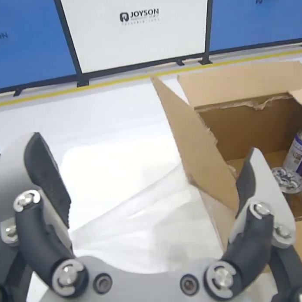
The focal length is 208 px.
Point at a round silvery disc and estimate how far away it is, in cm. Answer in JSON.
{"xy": [288, 178], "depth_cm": 35.3}
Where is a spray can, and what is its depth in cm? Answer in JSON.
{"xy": [301, 153], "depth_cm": 37.9}
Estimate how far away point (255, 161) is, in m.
0.109
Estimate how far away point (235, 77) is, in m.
0.433
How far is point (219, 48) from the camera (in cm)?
246.6
